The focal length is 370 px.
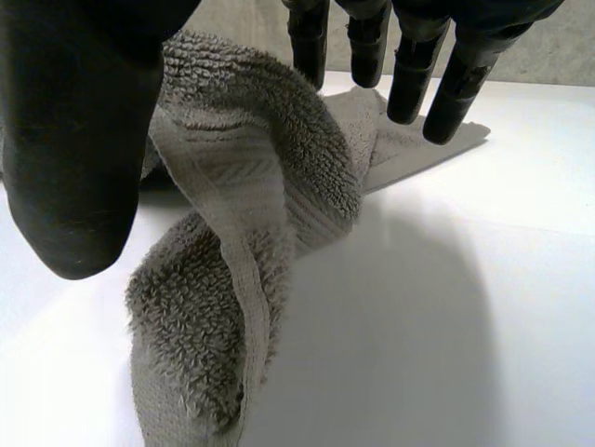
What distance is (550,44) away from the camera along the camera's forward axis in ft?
1.979

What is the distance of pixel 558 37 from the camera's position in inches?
23.50

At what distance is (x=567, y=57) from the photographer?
607mm

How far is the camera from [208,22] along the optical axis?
718mm

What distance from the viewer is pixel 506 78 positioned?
641 mm

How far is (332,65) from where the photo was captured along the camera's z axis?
27.55 inches

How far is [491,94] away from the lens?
0.587m

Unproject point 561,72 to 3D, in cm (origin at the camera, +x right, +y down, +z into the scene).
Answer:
(45.7, -25.3, 61.9)

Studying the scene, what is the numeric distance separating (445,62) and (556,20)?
0.170 metres

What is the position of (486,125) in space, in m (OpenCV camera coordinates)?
(0.261, -0.129, 0.494)

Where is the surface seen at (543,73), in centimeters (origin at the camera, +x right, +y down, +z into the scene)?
(43.0, -25.4, 62.5)

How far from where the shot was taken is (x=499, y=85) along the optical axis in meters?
0.622

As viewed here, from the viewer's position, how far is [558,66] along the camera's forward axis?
616 millimetres
